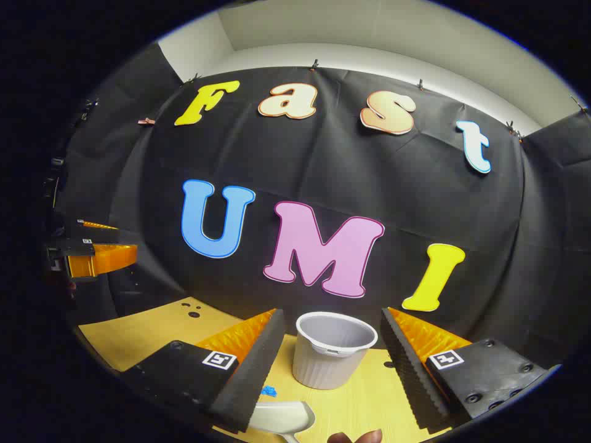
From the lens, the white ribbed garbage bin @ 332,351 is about 33.8 centimetres away.
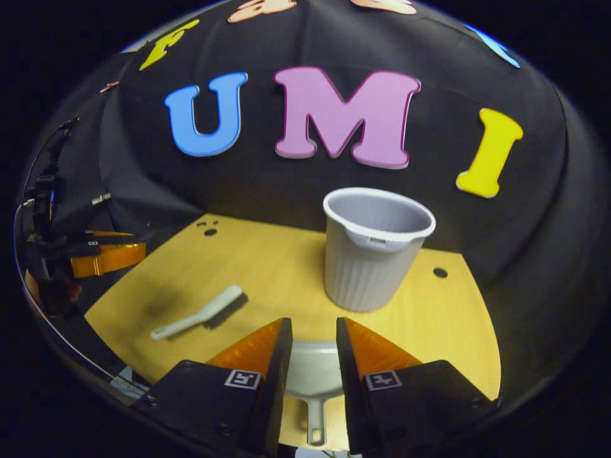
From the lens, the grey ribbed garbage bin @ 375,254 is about 31.1 centimetres away.
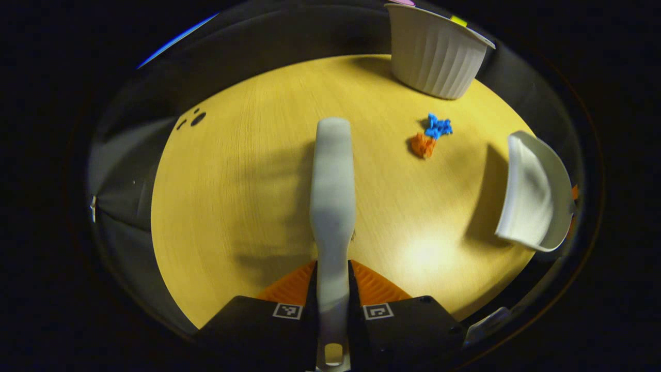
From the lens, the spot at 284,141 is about 21.1 centimetres away.
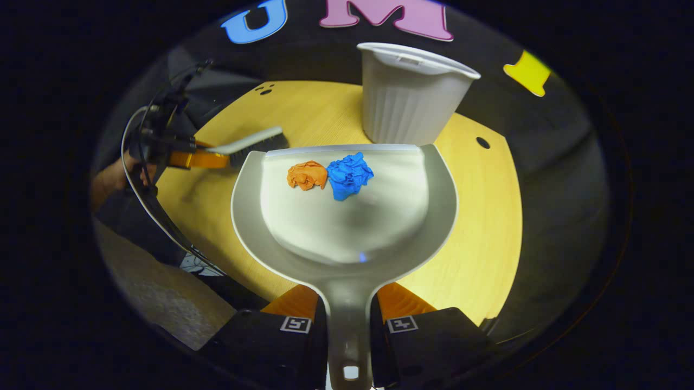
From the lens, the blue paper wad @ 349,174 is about 18.3 centimetres away.
